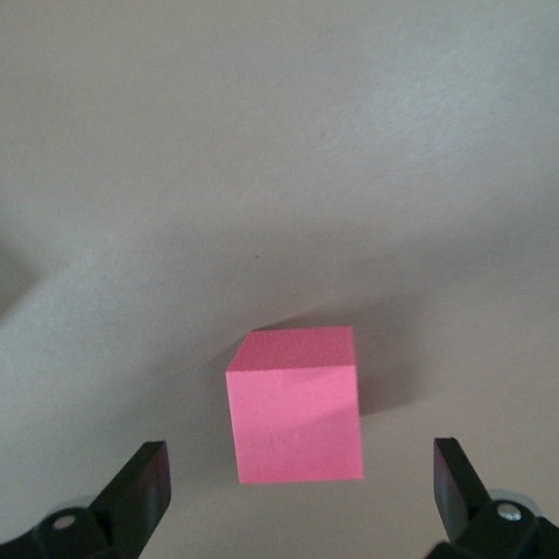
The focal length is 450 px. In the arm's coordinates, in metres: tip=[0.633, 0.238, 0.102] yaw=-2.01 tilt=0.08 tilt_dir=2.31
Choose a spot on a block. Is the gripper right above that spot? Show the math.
Block: pixel (291, 379)
Going straight down, the gripper lands at: (310, 391)
Error right in the image ≈ -0.009 m
Error up in the image ≈ 0.006 m
Image right, in the arm's axes = (cos(yaw), sin(yaw)) = (cos(-2.01), sin(-2.01)) = (-0.425, -0.905)
Image up, in the arm's axes = (-sin(yaw), cos(yaw)) = (0.905, -0.425)
Move = error right * image right + error up * image up = -0.009 * (-0.425, -0.905) + 0.006 * (0.905, -0.425) = (0.009, 0.006) m
Goal = tip + move = (0.633, 0.238) + (0.009, 0.006) = (0.642, 0.244) m
Length of the move = sqrt(0.009^2 + 0.006^2) = 0.011 m
Lined up (within 0.02 m)? 0.011 < 0.02, so yes
